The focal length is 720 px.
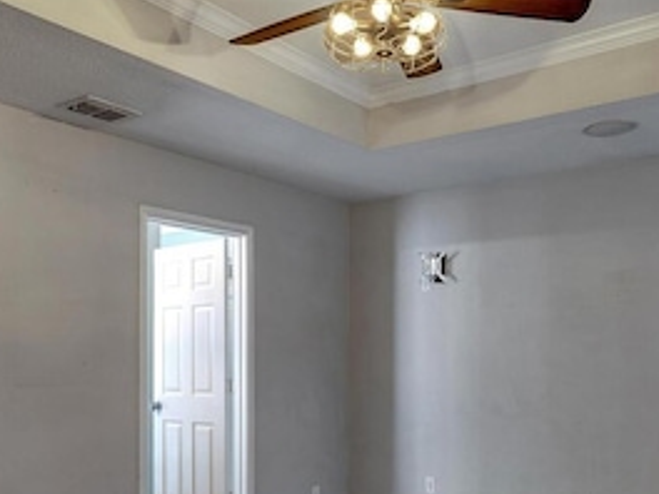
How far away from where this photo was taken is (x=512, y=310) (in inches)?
184

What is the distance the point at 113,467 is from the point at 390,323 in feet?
7.44

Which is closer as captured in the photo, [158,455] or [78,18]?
[78,18]

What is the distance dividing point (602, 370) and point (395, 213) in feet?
6.20

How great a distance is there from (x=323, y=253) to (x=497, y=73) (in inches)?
79.8

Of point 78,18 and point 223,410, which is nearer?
point 78,18

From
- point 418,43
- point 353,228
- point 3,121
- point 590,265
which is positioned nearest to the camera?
point 418,43

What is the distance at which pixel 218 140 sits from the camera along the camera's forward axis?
4084mm

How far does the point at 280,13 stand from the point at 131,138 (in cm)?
126

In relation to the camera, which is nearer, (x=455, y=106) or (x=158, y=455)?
(x=455, y=106)

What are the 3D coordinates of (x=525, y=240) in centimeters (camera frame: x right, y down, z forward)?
(129, -2, 468)

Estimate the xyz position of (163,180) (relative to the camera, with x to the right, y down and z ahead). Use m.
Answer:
(-0.94, -0.35, 4.25)

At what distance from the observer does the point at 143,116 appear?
3.68m

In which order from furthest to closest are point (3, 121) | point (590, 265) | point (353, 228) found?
point (353, 228) > point (590, 265) > point (3, 121)

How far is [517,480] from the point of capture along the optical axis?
4.46 m

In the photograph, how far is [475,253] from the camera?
4.89 meters

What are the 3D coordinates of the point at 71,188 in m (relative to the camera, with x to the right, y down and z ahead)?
(-1.31, -0.27, 3.79)

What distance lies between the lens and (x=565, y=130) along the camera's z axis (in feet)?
12.5

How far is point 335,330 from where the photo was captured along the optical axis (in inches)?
210

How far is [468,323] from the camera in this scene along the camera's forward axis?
15.9ft

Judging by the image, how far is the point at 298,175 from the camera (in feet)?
15.8

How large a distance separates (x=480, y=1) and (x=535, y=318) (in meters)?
2.65

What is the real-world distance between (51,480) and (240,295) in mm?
1682
